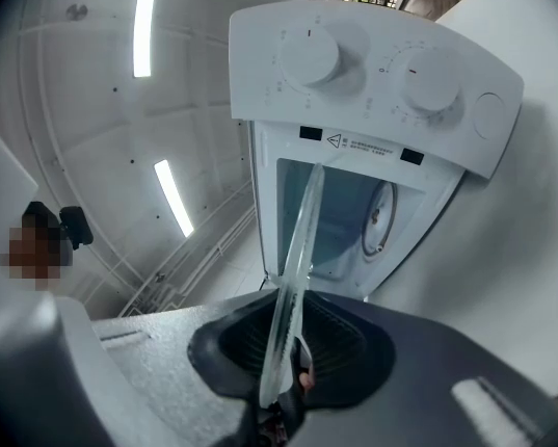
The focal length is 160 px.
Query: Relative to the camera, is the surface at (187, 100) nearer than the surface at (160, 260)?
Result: Yes
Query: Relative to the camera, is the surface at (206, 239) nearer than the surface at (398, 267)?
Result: No
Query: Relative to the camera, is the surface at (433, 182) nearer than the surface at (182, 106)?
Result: Yes
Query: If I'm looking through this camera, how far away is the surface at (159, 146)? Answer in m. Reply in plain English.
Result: Its depth is about 2.1 meters.
